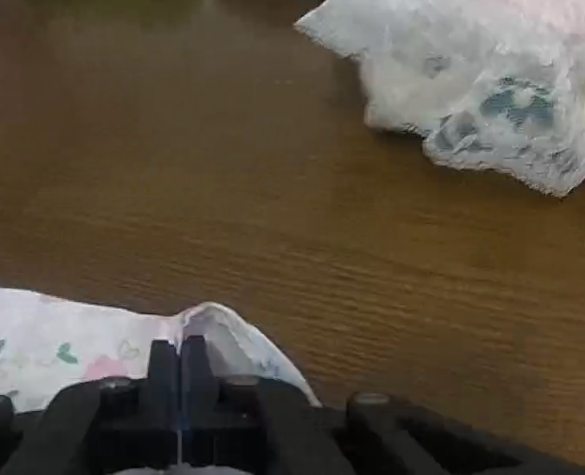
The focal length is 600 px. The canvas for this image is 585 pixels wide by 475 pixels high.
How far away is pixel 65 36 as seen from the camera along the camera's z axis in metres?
0.384

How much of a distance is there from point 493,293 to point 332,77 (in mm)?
164

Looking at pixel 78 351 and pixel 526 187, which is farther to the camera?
pixel 526 187

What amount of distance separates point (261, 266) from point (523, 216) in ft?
0.366

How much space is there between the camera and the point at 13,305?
0.650ft

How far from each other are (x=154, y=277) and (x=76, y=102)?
5.95 inches

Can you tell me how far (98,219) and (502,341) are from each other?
167 millimetres

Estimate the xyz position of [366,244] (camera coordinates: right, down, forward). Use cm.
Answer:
(2.9, 0.3, 22.8)

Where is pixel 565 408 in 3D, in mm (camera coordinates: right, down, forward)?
(89, 54, 172)

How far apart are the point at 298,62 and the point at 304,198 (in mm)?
121

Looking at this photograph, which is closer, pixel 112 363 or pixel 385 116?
pixel 112 363

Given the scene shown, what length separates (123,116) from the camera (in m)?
0.300

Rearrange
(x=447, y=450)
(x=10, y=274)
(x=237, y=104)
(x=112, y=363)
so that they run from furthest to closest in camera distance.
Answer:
(x=237, y=104) → (x=10, y=274) → (x=112, y=363) → (x=447, y=450)

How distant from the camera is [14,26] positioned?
41.0 centimetres

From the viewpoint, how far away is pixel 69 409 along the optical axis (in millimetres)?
83

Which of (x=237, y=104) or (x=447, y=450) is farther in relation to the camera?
(x=237, y=104)

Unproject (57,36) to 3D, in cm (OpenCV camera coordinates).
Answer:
(-16.7, -14.6, 38.8)

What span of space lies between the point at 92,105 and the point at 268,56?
107 mm

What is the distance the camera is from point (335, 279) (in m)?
0.214

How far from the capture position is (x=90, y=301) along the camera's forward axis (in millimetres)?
207

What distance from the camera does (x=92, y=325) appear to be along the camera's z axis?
0.188m

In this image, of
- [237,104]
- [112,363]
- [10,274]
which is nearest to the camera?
[112,363]

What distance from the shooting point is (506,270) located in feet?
0.705
